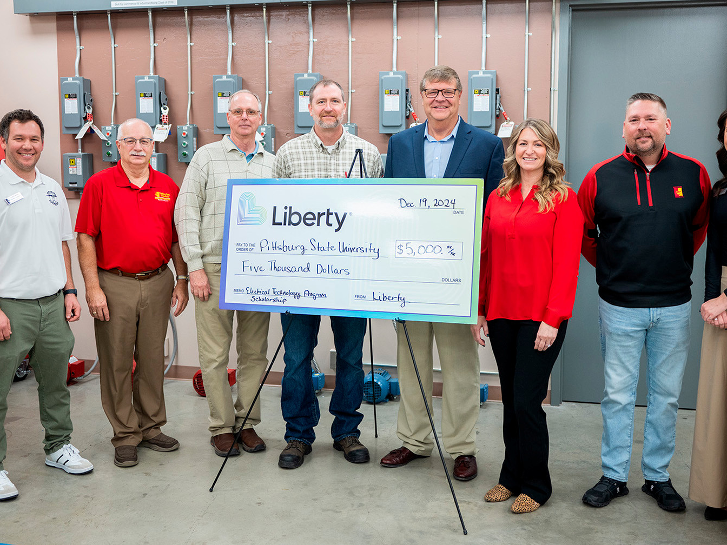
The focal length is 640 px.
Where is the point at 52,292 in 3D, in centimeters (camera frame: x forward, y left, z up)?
(283, 139, -9)

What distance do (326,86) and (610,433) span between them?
1963 millimetres

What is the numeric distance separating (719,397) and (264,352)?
2.07m

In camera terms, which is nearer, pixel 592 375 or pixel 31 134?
pixel 31 134

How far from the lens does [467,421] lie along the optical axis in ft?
9.84

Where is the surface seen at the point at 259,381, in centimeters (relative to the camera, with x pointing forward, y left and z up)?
(341, 55, -58)

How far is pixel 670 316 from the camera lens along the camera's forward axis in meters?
2.59

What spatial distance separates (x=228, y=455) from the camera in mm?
2879

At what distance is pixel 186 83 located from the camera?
14.4 feet

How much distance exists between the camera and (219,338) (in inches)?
126

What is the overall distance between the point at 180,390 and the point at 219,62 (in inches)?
88.5

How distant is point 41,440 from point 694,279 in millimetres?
3900

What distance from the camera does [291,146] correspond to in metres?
3.08

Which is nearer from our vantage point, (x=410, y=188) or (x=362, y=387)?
(x=410, y=188)

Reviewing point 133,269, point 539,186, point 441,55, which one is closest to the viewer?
point 539,186

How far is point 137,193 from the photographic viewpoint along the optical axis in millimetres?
3021

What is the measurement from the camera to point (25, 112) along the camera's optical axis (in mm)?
2776

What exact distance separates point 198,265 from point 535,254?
1561 millimetres

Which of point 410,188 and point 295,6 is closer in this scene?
point 410,188

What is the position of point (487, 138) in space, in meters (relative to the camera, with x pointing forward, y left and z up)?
(2.90, -0.56, 0.60)

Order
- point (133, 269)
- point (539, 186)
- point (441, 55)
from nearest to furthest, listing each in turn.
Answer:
point (539, 186)
point (133, 269)
point (441, 55)

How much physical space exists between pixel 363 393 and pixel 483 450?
33.4 inches

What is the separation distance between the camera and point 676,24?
3858 mm
